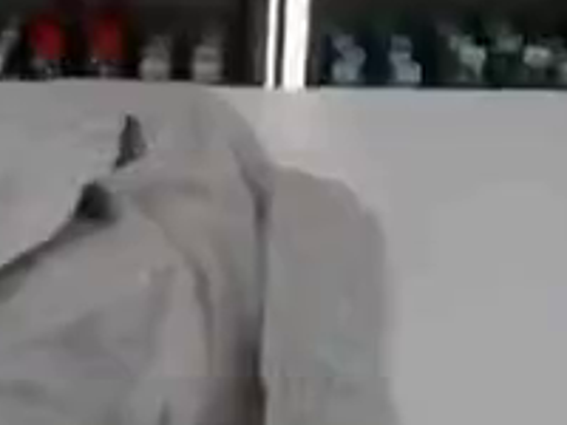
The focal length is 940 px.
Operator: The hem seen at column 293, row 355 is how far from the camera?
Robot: 27 cm
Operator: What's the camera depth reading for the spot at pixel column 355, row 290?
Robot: 31 cm
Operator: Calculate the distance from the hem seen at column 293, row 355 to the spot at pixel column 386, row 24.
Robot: 122 cm
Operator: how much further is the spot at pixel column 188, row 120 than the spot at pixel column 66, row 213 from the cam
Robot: 10 cm
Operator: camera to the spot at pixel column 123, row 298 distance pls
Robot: 28 cm
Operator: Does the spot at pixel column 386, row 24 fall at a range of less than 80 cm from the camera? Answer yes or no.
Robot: no
